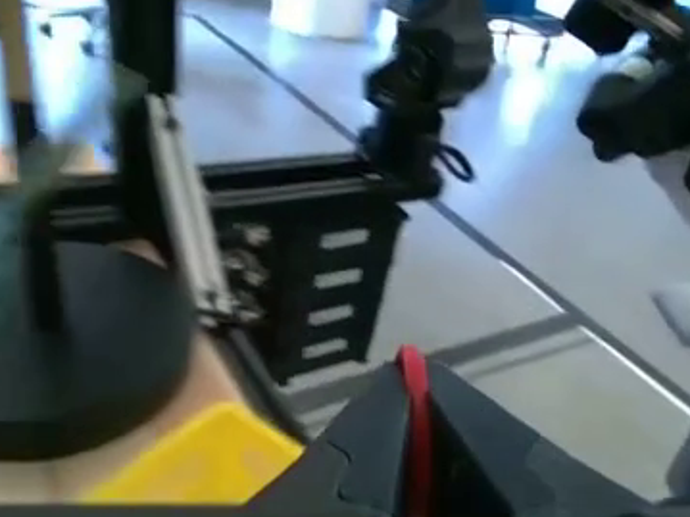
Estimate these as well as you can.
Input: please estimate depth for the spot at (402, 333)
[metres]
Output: Around 1.739 metres.
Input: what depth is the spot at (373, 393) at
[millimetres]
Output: The spot at (373, 393) sits about 90 millimetres away.
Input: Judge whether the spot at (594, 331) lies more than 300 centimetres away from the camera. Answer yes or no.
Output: no
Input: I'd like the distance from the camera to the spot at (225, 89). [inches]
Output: It's roughly 133.2 inches from the lens.
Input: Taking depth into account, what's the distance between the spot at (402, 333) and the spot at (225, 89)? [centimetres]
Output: Estimated: 213.9 centimetres.
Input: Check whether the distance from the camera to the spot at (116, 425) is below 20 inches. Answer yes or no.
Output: yes
